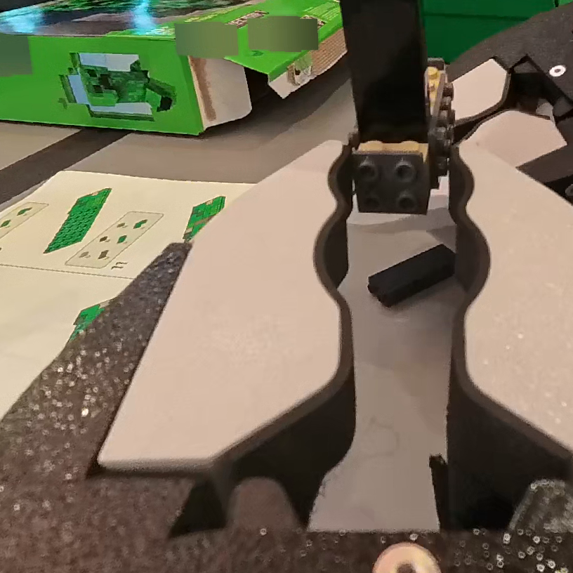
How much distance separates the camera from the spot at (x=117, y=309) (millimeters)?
~90 mm.
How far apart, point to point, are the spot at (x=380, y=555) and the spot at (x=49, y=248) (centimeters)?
~31.6 cm.
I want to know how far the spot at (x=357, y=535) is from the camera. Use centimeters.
~5.8 cm.
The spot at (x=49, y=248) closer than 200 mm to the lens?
No.
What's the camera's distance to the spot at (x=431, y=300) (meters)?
~0.252 m.
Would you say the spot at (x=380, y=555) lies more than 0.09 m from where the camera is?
No.
